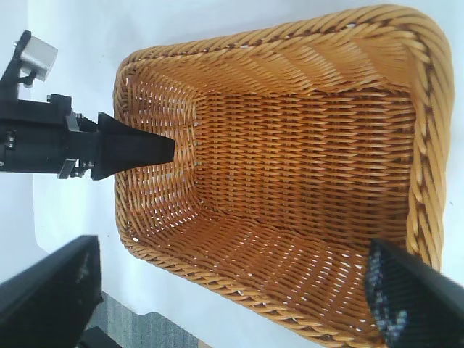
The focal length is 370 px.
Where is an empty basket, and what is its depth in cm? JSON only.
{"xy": [428, 145], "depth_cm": 17.4}
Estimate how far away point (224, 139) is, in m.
0.36
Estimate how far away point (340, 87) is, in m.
0.27
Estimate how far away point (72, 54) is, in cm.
53.6
